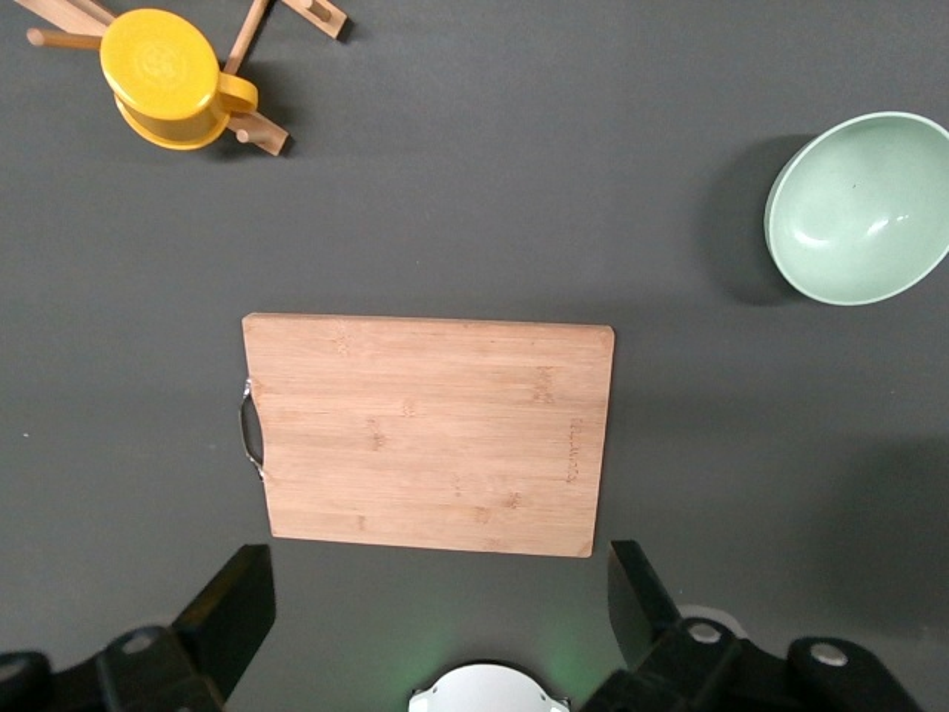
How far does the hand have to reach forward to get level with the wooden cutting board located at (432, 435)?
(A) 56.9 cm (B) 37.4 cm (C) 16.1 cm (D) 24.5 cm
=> (B) 37.4 cm
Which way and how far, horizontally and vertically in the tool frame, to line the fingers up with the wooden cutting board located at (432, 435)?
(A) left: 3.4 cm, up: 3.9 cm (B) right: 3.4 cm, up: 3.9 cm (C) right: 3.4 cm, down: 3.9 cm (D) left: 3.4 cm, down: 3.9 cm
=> (D) left: 3.4 cm, down: 3.9 cm
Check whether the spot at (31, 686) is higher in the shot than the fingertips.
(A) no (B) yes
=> (A) no
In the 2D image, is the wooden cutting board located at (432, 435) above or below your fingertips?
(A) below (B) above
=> (B) above
